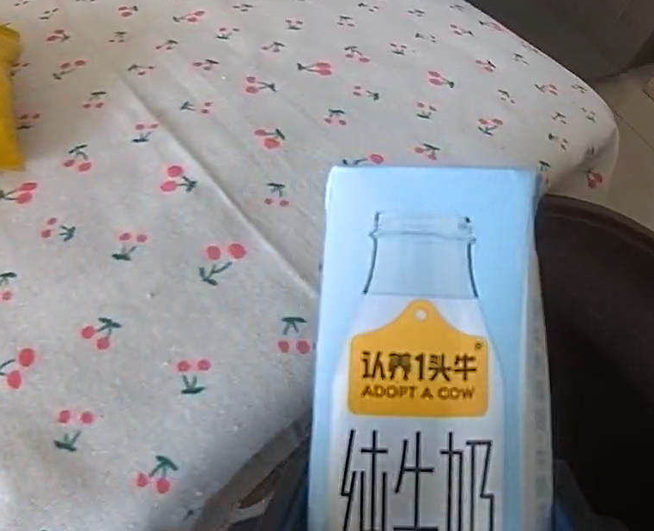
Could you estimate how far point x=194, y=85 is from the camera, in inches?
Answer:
9.1 inches.
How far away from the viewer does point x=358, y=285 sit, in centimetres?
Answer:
10.4 centimetres.
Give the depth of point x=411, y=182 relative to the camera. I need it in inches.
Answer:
4.4 inches.
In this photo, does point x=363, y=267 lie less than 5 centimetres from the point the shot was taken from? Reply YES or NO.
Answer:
NO.
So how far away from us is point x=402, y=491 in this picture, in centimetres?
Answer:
8.9 centimetres.
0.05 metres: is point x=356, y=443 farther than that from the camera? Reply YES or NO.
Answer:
YES.
